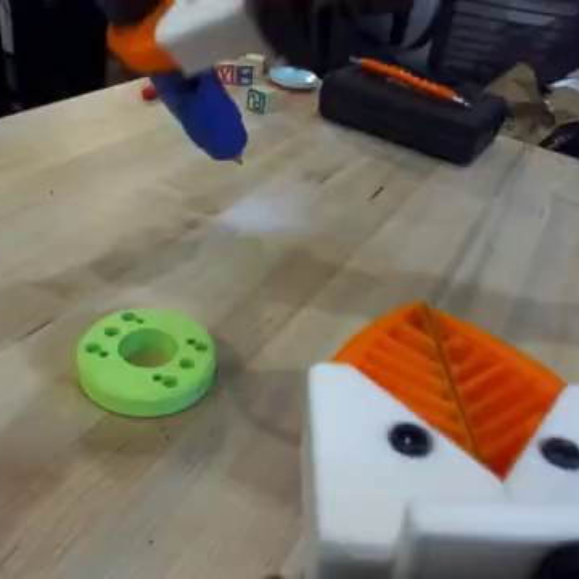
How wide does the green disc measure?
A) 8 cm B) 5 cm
A
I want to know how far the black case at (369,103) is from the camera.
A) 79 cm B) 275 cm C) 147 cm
A
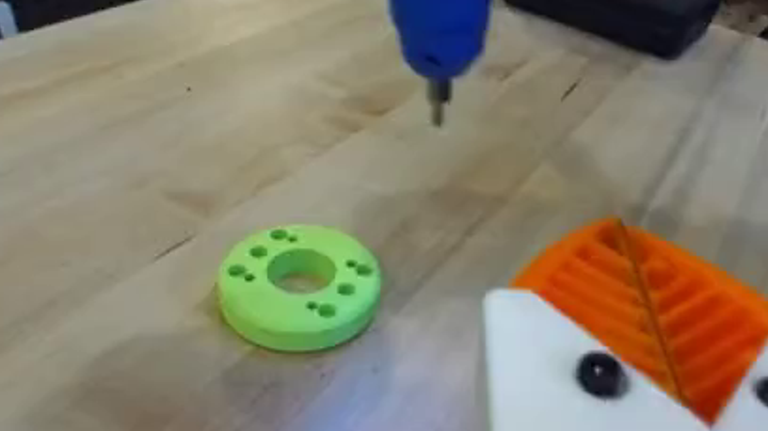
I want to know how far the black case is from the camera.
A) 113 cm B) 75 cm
B
